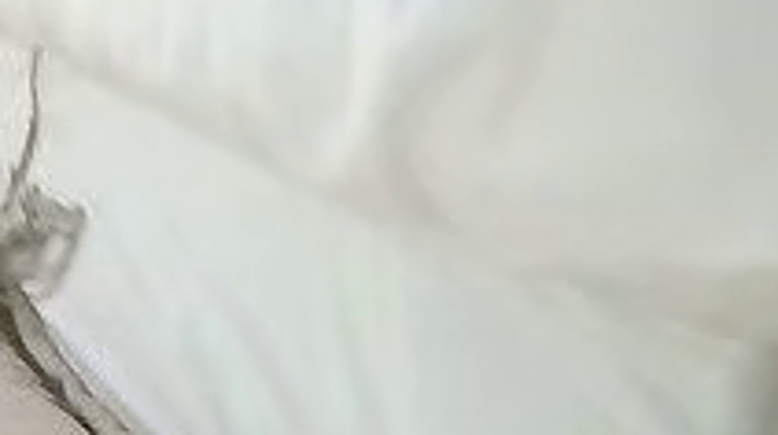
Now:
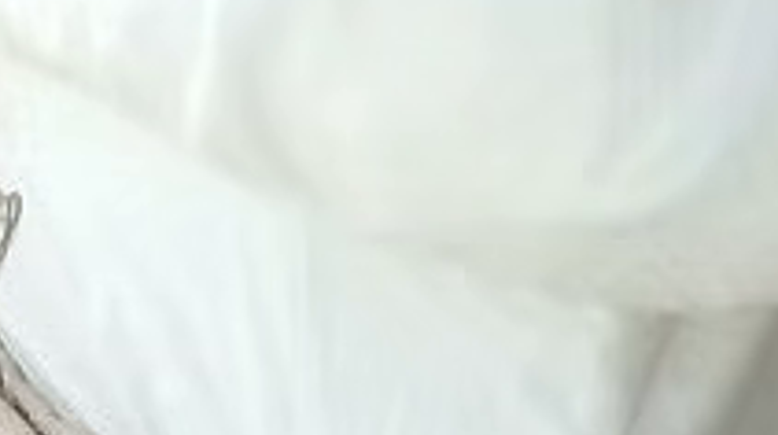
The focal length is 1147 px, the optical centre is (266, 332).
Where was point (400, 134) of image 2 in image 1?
[566, 174]
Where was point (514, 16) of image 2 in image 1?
[706, 63]
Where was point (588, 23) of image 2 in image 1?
out of view
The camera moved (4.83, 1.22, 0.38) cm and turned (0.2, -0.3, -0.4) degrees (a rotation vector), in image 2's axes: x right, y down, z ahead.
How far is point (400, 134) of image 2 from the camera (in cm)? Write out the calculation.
Match in image 1: (566, 174)
Lens distortion: small
With the camera's turn undone = (566, 174) rotated by (-0.2, 0.3, 0.4) degrees = (573, 180)
Disparity in x = 573 - 400 = 173 px
Pixels from centre = 573 - 266 = 307 px
Depth = (focal length · move right - pixels from centre · move ahead) / disparity = (1147 · 4.83 - 307 · 0.38) / 173 = (5540.01 - 116.66) / 173 = 5423.35 / 173 = 31.3 cm
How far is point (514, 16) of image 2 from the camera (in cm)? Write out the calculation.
Match in image 1: (706, 63)
Lens distortion: too large to triangulate
Depth ≈ 27.3 cm
